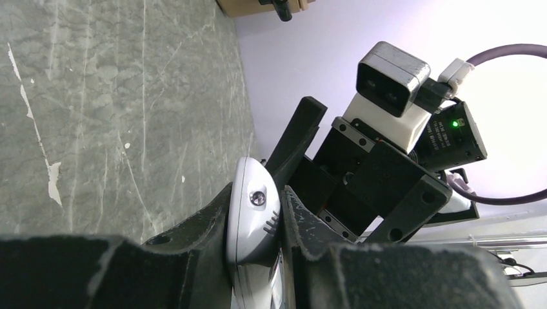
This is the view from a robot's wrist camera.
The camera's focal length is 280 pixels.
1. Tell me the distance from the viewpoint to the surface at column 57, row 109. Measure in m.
The camera is 0.210m from the surface at column 57, row 109.
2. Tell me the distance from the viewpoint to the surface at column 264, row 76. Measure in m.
The camera is 0.774m from the surface at column 264, row 76.
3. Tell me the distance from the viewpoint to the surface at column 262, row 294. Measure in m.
The camera is 0.114m from the surface at column 262, row 294.
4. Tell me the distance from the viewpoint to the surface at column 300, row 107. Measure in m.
The camera is 0.224m from the surface at column 300, row 107.
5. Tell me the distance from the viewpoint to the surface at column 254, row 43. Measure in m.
The camera is 0.759m from the surface at column 254, row 43.
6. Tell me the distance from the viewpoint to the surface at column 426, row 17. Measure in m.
The camera is 0.671m from the surface at column 426, row 17.
